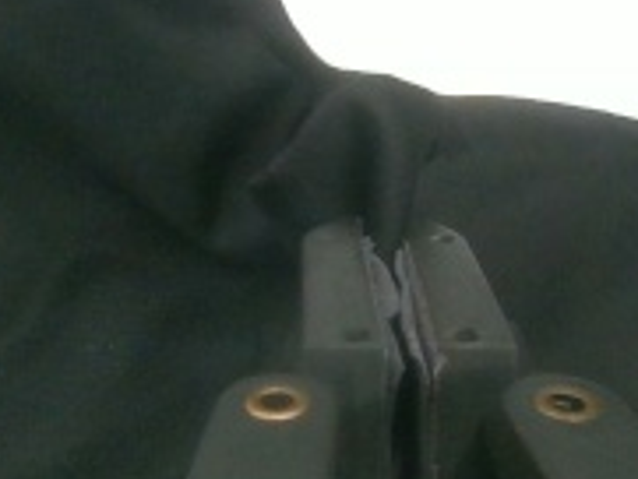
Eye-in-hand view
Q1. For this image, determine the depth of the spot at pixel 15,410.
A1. Roughly 16.6 cm from the viewpoint.

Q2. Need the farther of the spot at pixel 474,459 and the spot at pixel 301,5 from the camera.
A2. The spot at pixel 301,5, by depth.

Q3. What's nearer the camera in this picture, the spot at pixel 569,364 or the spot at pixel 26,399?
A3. The spot at pixel 26,399 is closer to the camera.

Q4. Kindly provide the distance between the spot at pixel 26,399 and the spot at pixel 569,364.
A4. Somewhere around 15.4 cm.

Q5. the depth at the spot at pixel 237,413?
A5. Close to 7.1 cm.

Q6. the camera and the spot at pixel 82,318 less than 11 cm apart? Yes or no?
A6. no

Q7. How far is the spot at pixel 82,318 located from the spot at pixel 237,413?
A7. 11.8 cm or so.

